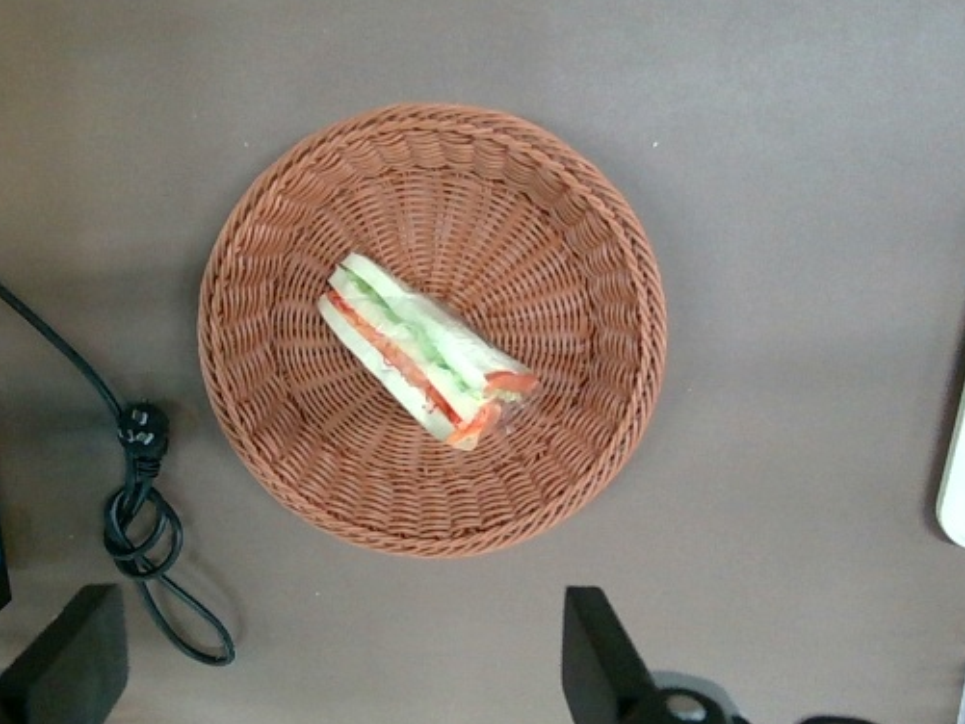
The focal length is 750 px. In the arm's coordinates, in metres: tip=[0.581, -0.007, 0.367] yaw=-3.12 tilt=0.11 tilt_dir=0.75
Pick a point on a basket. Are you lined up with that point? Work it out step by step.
Basket: pixel (480, 208)
Spot straight below the gripper: (421, 336)
Offset right in the picture ≈ 0.034 m
Offset up in the picture ≈ 0.068 m
Picture right, in the arm's axes = (cos(yaw), sin(yaw)) = (cos(-3.12), sin(-3.12)) = (-1.000, -0.022)
Picture up, in the arm's axes = (-sin(yaw), cos(yaw)) = (0.022, -1.000)
Move = offset right × picture right + offset up × picture up = 0.034 × (-1.000, -0.022) + 0.068 × (0.022, -1.000) = (-0.033, -0.069) m
Goal = tip + move = (0.581, -0.007) + (-0.033, -0.069) = (0.548, -0.076) m
Length of the move = √((-0.033)² + (-0.069)²) = 0.076 m
Lined up (within 0.02 m)? 0.076 ≥ 0.02, so no
